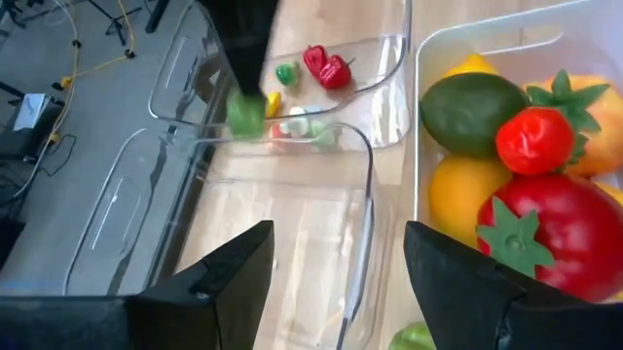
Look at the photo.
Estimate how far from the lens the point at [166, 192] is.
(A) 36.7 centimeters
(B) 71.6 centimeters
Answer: A
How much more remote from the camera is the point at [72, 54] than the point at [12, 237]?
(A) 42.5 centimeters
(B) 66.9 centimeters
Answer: B
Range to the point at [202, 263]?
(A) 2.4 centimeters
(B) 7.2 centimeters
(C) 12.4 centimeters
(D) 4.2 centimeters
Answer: B
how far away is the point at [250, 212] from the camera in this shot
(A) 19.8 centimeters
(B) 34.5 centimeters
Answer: B
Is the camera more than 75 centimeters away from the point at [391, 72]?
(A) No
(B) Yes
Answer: A
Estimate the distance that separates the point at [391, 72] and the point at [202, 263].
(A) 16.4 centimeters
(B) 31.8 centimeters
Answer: B
